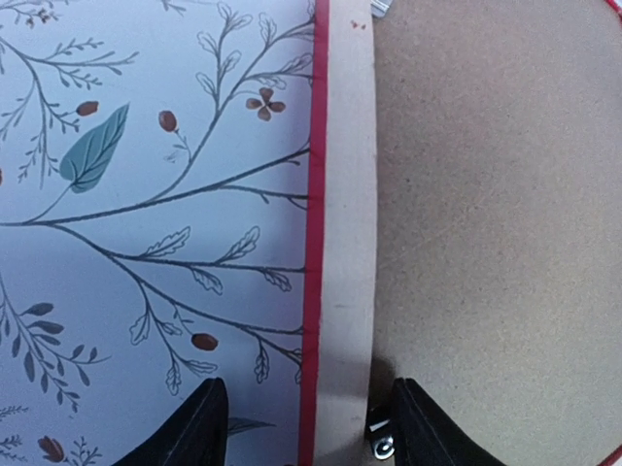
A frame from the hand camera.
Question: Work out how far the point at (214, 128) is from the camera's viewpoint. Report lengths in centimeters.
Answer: The camera is 10.1 centimeters from the point at (214, 128).

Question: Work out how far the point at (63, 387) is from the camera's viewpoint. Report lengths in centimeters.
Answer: The camera is 8.3 centimeters from the point at (63, 387).

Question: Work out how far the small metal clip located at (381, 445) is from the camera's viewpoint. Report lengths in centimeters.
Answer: The camera is 9.8 centimeters from the small metal clip located at (381, 445).

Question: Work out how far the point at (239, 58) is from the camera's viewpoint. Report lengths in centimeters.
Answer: The camera is 10.4 centimeters from the point at (239, 58).

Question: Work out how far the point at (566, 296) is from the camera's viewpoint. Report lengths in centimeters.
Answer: The camera is 13.5 centimeters from the point at (566, 296).

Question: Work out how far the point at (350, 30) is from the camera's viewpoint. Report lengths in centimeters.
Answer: The camera is 8.6 centimeters from the point at (350, 30).

